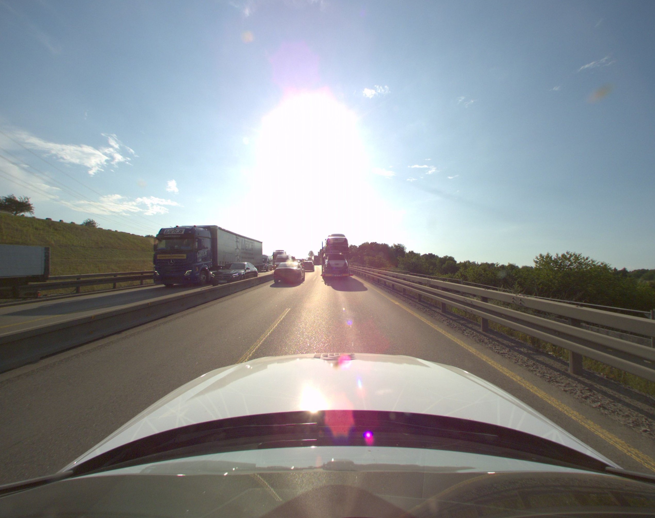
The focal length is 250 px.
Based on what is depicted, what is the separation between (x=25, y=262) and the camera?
702 cm

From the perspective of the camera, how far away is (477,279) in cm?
3439

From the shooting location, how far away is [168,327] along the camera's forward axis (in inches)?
233

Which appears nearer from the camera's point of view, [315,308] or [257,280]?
[315,308]

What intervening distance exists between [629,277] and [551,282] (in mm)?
9830

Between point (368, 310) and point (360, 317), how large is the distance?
99 cm

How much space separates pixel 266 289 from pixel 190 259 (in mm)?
5222

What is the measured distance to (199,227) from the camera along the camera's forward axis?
54.5 ft

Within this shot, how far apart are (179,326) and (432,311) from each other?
679cm

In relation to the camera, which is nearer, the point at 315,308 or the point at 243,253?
the point at 315,308

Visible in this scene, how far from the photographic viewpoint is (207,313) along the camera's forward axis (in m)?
7.58

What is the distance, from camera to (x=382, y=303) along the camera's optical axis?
8.80 m

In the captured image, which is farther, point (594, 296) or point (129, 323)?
point (594, 296)

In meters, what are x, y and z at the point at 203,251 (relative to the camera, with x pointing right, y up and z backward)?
(-7.94, 0.46, -16.06)

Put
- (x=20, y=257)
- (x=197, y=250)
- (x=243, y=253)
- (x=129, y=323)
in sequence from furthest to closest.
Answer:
(x=243, y=253), (x=197, y=250), (x=20, y=257), (x=129, y=323)

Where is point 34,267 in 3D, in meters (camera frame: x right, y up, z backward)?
(-8.30, -0.24, -7.19)

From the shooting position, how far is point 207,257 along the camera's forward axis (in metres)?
16.7

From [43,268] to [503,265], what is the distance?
138 feet

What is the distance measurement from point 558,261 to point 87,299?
4765cm

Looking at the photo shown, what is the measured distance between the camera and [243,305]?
8.69 metres

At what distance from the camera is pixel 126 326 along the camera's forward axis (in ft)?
18.6

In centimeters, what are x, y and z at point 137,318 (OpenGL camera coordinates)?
(-459, -141, -612)

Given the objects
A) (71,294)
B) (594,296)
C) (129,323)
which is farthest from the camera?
(594,296)
